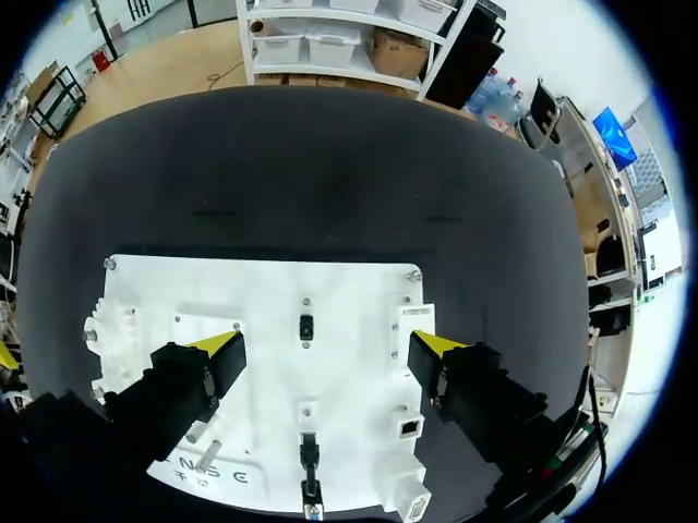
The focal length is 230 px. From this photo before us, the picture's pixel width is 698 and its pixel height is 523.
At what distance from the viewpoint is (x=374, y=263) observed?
18.4cm

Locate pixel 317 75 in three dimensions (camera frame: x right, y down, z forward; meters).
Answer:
(-0.115, -1.117, 1.115)

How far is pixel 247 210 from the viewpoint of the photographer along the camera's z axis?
0.593 ft

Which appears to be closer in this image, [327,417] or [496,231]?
[327,417]

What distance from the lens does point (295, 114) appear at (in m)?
0.214

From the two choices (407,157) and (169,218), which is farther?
(407,157)

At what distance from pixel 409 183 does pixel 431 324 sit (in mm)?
133

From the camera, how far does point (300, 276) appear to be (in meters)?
0.169

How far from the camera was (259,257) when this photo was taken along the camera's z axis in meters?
0.173

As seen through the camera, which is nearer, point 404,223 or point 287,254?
point 287,254

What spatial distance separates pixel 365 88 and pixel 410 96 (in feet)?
1.028

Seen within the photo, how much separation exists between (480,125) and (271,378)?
16.24 inches

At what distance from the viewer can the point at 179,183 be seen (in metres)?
0.178

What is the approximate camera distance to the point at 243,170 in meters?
0.190

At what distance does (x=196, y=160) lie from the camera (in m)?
0.186

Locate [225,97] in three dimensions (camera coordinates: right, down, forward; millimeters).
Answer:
(-137, -195, 211)

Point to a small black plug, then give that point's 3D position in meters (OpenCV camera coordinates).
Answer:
(305,325), at (-0.020, 0.046, 0.145)

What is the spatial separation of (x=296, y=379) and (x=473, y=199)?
247 mm
